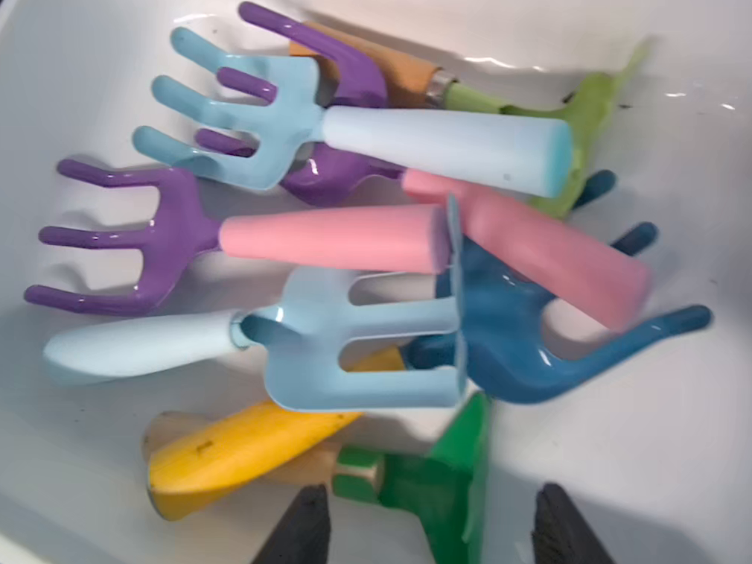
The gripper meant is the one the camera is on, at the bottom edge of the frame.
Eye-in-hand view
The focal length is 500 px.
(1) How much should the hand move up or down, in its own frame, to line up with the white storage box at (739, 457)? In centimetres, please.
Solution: Down 4.9 centimetres.
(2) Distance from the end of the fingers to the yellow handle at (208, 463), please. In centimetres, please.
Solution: 11.8 centimetres.
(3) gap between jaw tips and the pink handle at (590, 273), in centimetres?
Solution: 11.0 centimetres.
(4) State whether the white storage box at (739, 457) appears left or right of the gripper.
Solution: Right.
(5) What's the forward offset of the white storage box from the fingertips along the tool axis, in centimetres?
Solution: 6.3 centimetres.
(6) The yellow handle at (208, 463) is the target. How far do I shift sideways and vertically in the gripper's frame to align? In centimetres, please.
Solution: Left 7.7 centimetres / down 5.8 centimetres.
